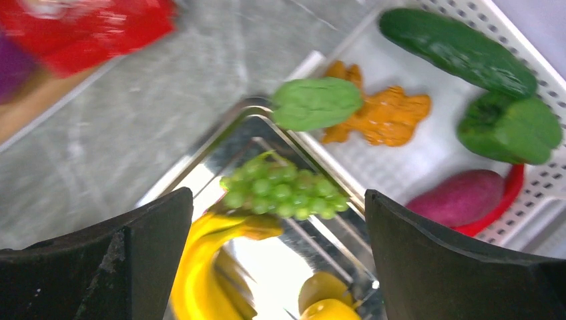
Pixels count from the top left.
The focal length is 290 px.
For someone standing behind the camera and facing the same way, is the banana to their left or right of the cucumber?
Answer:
left
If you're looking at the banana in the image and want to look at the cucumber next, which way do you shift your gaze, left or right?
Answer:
right
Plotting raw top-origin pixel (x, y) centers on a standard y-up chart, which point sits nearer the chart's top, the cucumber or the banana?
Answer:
the banana
